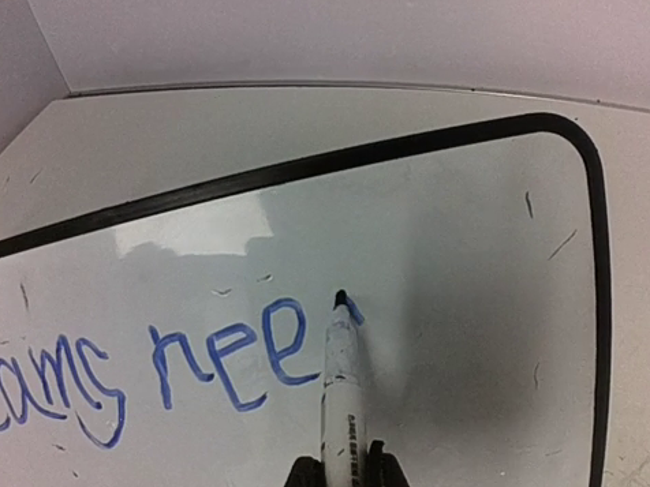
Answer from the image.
The direct distance between the surface at [26, 325] and the surface at [239, 21] works out to 0.526 metres.
Measured from the camera, the closer of the surface at [26, 325] and the surface at [239, 21] is the surface at [26, 325].
Seen from the camera, of the surface at [118, 70] and the surface at [116, 392] the further one is the surface at [118, 70].
